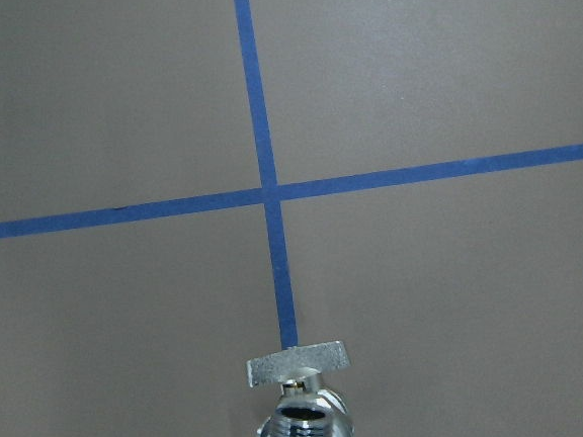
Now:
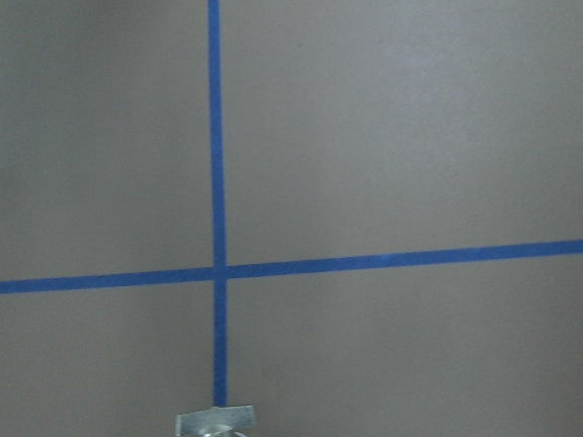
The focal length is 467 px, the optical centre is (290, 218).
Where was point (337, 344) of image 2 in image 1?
[423, 267]
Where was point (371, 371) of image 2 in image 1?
[468, 296]
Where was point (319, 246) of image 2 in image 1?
[389, 154]
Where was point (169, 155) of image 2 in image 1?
[193, 58]
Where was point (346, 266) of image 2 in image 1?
[425, 176]
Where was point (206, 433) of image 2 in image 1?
[288, 379]
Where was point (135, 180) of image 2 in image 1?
[153, 90]
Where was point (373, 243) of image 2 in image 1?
[454, 147]
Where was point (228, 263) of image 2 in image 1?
[279, 182]
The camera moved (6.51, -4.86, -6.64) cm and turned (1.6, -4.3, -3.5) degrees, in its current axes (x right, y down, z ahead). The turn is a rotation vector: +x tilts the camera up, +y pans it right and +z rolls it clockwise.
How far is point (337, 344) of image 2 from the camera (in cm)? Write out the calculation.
Match in image 1: (423, 267)
Lens distortion: small
Corrected for the turn = (423, 267) rotated by (-1.6, 4.3, 3.5) degrees = (459, 291)
Parallax in x = 459 - 337 = 122 px
Pixels from centre = 459 - 290 = 169 px
Depth = (focal length · move right - pixels from centre · move ahead) / parallax = (467 · 6.51 - 169 · (-6.64)) / 122 = (3040.17 - (-1122.16)) / 122 = 4162.33 / 122 = 34.1 cm
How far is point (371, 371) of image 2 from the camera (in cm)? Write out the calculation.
Match in image 1: (468, 296)
Lens distortion: small
Corrected for the turn = (468, 296) rotated by (-1.6, 4.3, 3.5) degrees = (505, 324)
Parallax in x = 505 - 371 = 134 px
Pixels from centre = 505 - 290 = 215 px
Depth = (focal length · move right - pixels from centre · move ahead) / parallax = (467 · 6.51 - 215 · (-6.64)) / 134 = (3040.17 - (-1427.6)) / 134 = 4467.77 / 134 = 33.3 cm
